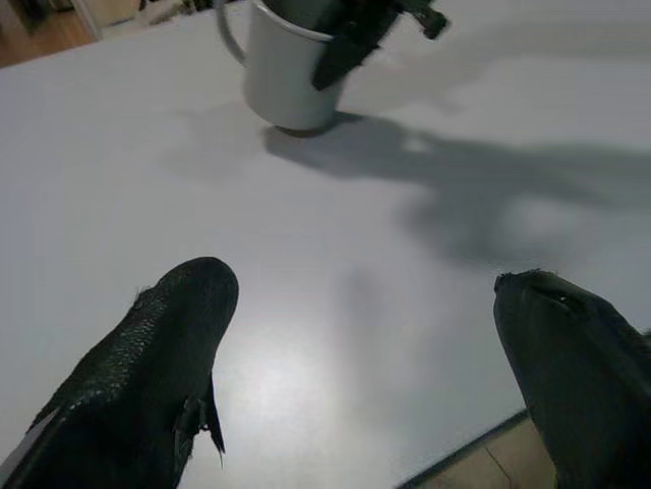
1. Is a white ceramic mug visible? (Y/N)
Y
